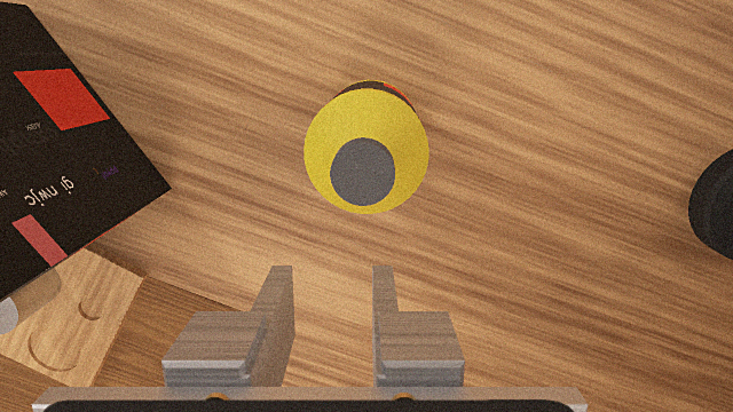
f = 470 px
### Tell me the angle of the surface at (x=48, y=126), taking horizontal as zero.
90 deg

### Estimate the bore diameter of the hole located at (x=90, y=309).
0.8 inches

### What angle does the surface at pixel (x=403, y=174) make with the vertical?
37 deg

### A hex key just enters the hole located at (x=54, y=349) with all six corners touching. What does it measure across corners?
1.8 inches

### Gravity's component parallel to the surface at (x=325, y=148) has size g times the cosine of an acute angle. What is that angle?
37 deg

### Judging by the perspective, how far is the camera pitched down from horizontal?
72 deg

